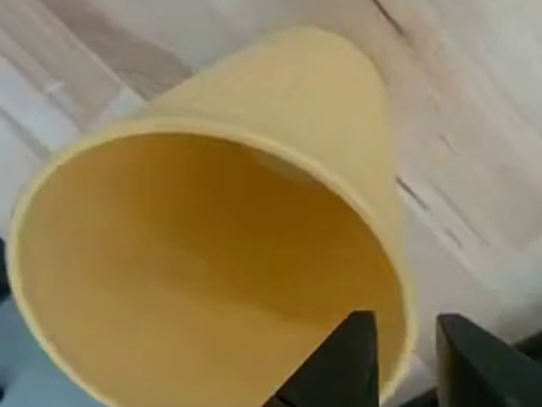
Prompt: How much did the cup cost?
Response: I can't tell the cup's price from a photo.

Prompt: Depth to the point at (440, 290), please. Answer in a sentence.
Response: The distance between the lens and the point at (440, 290) is 241 millimeters.

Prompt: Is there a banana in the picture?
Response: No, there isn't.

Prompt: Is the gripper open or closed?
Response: It's open.

